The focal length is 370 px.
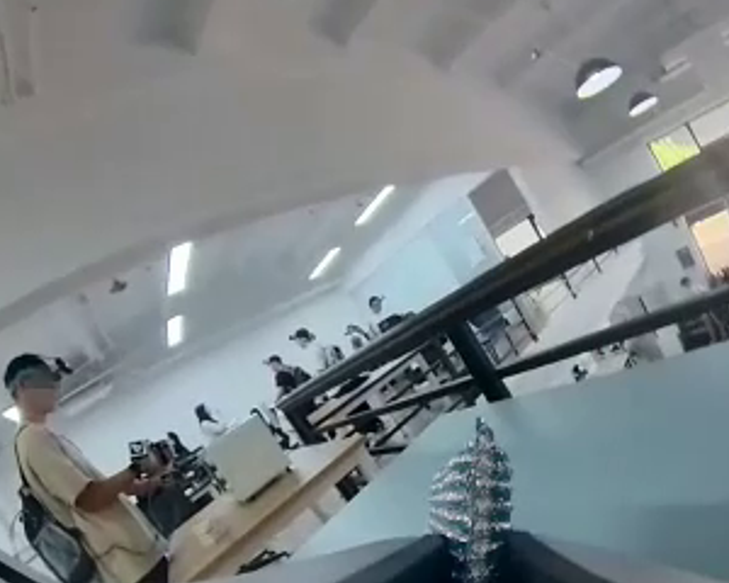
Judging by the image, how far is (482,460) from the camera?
9.4 cm

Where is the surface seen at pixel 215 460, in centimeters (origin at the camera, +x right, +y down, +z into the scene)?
(-61.1, 62.7, 136.1)

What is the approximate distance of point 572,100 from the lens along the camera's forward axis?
16.245 feet

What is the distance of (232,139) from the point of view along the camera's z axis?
2666mm

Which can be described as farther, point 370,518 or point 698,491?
point 370,518

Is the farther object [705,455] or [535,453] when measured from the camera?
[535,453]

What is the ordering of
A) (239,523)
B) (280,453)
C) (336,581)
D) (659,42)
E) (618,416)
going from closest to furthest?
(336,581) < (618,416) < (239,523) < (280,453) < (659,42)

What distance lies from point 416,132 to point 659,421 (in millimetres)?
3856

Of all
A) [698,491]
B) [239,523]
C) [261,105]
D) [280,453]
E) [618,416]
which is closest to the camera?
[698,491]

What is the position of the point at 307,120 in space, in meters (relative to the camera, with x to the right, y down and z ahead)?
(-0.508, -1.406, 3.071)

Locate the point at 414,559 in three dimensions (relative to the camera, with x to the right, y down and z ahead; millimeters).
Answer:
(9, 68, 79)

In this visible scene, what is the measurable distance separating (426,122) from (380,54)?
91.5 centimetres

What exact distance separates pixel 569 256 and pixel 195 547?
1488 millimetres

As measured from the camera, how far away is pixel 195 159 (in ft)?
8.14

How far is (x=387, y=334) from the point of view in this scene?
114.0 cm

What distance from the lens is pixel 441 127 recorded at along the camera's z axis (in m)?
3.97

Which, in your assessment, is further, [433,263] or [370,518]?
[433,263]

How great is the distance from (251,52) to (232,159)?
1.17 m

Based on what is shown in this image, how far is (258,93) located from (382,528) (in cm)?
322.3

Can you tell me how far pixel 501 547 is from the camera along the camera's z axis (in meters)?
0.08

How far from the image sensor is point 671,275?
199.76 inches

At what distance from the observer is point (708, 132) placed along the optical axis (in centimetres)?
391.4
